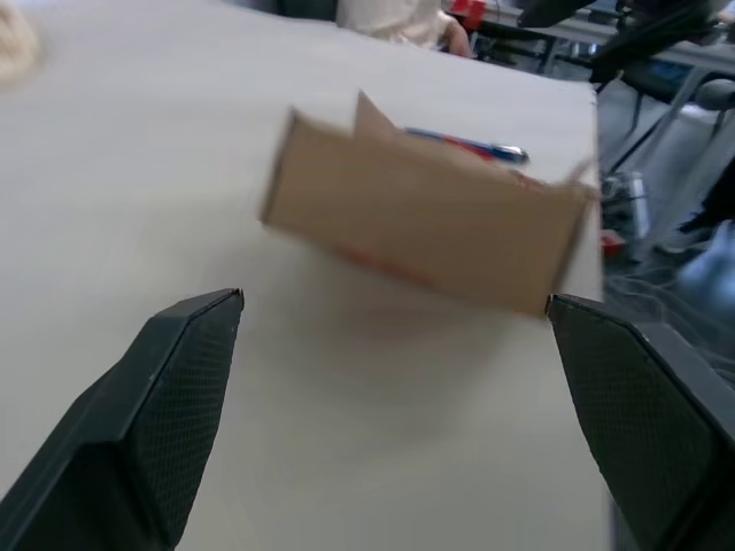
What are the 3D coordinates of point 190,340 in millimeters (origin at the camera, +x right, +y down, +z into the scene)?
(-28, 10, 73)

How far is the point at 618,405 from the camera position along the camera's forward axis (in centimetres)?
7.4

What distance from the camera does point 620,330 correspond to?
0.075 m

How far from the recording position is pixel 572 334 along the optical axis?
3.70 inches

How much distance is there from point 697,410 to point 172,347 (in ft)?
0.240

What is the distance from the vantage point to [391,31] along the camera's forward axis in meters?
0.809

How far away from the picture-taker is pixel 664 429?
63mm

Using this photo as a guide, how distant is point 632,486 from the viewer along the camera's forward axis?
0.228ft

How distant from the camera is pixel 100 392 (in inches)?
2.41

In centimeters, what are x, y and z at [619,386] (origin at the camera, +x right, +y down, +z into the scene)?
(4.2, 1.8, 7.4)

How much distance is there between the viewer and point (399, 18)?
0.842m

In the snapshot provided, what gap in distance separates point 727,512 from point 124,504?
0.251ft

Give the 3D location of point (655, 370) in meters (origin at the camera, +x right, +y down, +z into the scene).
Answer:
(0.042, 0.014, 0.066)

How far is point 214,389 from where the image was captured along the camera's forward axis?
0.276ft

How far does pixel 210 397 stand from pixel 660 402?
0.073 m
